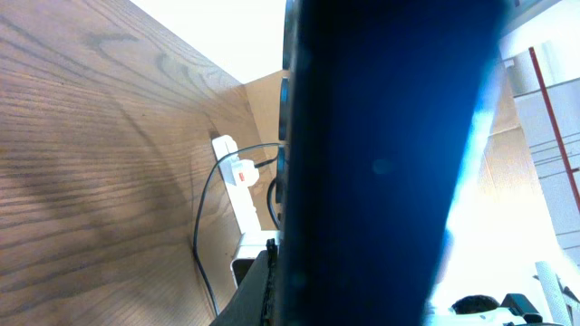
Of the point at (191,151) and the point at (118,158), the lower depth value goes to the point at (118,158).
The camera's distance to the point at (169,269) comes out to 33.5 cm.
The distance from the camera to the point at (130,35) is 39.8 cm.
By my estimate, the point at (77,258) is 22.8 cm from the camera.
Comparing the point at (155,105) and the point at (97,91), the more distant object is the point at (155,105).
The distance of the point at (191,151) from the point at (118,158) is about 17.5 cm.
